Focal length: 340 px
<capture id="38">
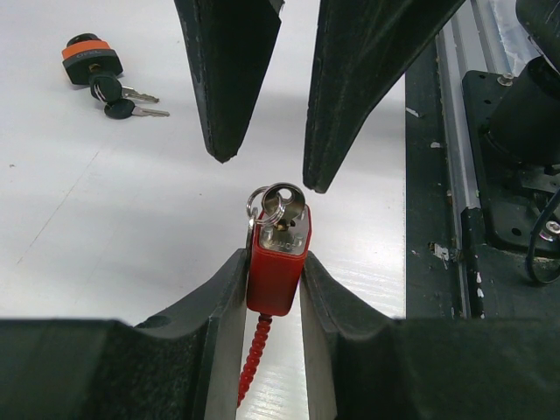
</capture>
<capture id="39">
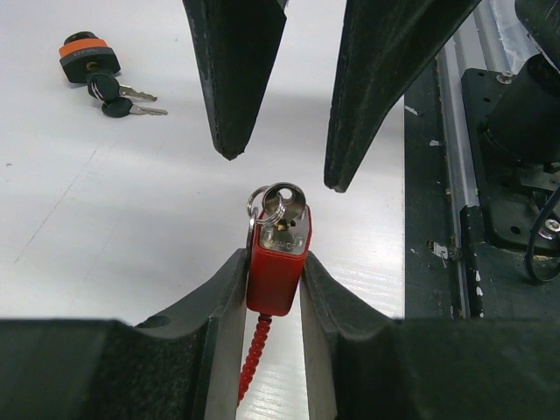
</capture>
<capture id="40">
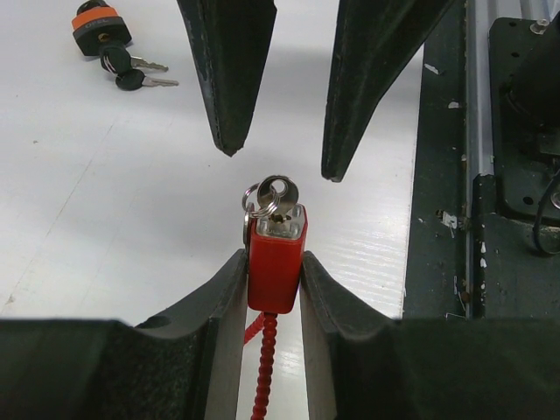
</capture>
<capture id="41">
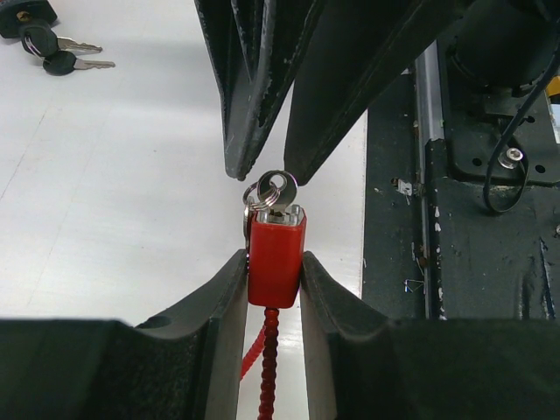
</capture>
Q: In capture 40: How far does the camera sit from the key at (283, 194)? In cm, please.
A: 11.7
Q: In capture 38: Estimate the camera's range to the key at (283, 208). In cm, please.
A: 11.3
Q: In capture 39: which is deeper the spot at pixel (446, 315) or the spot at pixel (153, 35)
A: spot at pixel (153, 35)
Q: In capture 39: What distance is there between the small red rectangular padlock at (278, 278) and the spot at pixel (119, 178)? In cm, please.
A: 18.6
